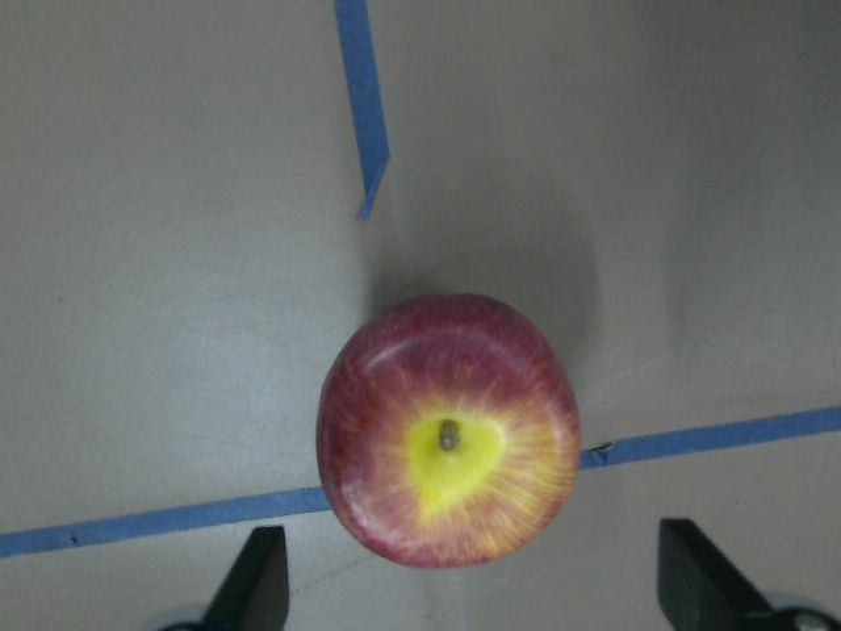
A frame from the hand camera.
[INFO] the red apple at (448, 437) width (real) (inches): 3
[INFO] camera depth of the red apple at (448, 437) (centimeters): 15
